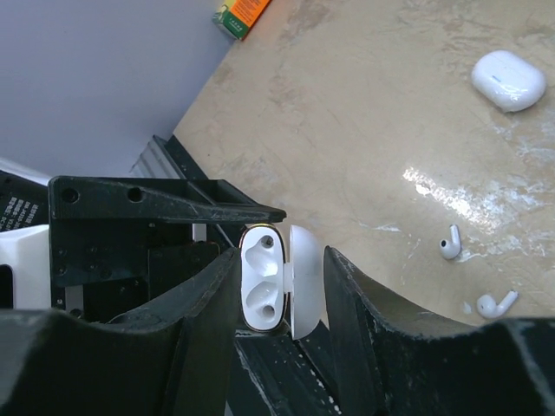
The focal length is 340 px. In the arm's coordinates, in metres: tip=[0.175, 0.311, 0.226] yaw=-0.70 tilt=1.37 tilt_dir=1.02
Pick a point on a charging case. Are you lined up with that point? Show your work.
Charging case: at (269, 277)
Going straight down, the gripper lands at: (300, 262)
Gap right in the picture ~ -0.015 m
Gap up in the picture ~ -0.006 m
Picture right, in the arm's axes = (cos(yaw), sin(yaw)) = (cos(-0.70), sin(-0.70)) = (0.765, -0.644)
Picture up, in the arm's axes = (-sin(yaw), cos(yaw)) = (0.644, 0.765)
Move = gap right * picture right + gap up * picture up = -0.015 * (0.765, -0.644) + (-0.006) * (0.644, 0.765) = (-0.015, 0.005) m
New position = tip + move = (0.175, 0.311) + (-0.015, 0.005) = (0.160, 0.316) m
Length of the move = sqrt((-0.015)**2 + 0.005**2) = 0.016 m
Lined up (within 0.02 m)? 0.016 < 0.02, so yes
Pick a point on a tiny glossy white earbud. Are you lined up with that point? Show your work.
Tiny glossy white earbud: at (486, 305)
Going straight down, the gripper lands at: (300, 262)
Gap right in the picture ~ 0.052 m
Gap up in the picture ~ 0.001 m
Picture right, in the arm's axes = (cos(yaw), sin(yaw)) = (cos(-0.70), sin(-0.70)) = (0.765, -0.644)
Picture up, in the arm's axes = (-sin(yaw), cos(yaw)) = (0.644, 0.765)
Move = gap right * picture right + gap up * picture up = 0.052 * (0.765, -0.644) + 0.001 * (0.644, 0.765) = (0.040, -0.033) m
New position = tip + move = (0.175, 0.311) + (0.040, -0.033) = (0.215, 0.278) m
Length of the move = sqrt(0.040**2 + (-0.033)**2) = 0.052 m
Lined up (within 0.02 m)? 0.052 >= 0.02, so no
